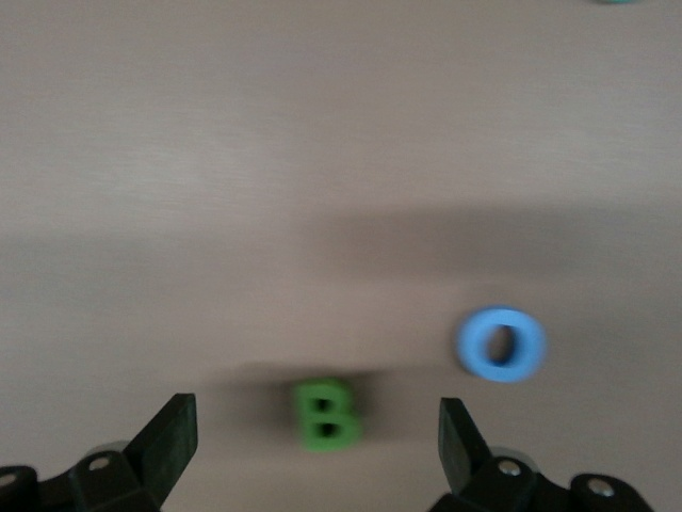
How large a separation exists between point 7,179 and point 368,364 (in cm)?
17.5

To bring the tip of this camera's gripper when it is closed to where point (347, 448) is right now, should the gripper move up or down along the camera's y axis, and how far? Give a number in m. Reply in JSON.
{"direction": "down", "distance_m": 0.025}

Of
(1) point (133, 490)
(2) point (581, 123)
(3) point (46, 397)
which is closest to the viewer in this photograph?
(1) point (133, 490)

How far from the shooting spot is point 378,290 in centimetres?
18.0

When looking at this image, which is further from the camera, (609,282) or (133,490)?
(609,282)

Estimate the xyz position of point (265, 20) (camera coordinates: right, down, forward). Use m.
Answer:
(-0.032, -0.097, 0.166)

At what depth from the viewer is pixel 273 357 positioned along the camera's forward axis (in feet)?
0.607

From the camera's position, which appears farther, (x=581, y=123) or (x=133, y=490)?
(x=581, y=123)

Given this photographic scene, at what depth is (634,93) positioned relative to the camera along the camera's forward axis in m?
0.167

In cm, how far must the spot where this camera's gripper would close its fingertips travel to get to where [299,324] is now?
4.0

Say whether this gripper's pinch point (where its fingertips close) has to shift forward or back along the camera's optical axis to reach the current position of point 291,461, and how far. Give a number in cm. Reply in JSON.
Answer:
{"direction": "forward", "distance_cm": 2.8}

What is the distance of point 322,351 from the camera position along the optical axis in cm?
18.4

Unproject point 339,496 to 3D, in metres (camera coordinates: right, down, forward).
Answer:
(-0.002, 0.112, 0.194)

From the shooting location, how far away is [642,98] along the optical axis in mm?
167

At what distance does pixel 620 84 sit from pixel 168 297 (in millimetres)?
210

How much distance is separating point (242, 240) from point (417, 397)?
10.5 centimetres

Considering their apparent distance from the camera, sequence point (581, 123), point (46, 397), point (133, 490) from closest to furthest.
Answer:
point (133, 490) < point (581, 123) < point (46, 397)

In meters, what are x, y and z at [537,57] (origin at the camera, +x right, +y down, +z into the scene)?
(0.078, -0.082, 0.166)

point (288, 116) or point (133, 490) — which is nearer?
point (133, 490)

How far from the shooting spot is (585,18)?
0.163 metres

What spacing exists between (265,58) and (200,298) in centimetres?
10.5

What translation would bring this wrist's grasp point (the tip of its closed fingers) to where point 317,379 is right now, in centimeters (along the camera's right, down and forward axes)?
(-0.2, -0.9, 2.2)

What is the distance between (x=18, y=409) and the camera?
0.625ft

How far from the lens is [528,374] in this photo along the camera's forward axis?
0.603ft

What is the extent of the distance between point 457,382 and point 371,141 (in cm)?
11.2

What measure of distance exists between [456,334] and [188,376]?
12.2 centimetres

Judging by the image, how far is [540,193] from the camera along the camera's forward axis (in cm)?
17.3
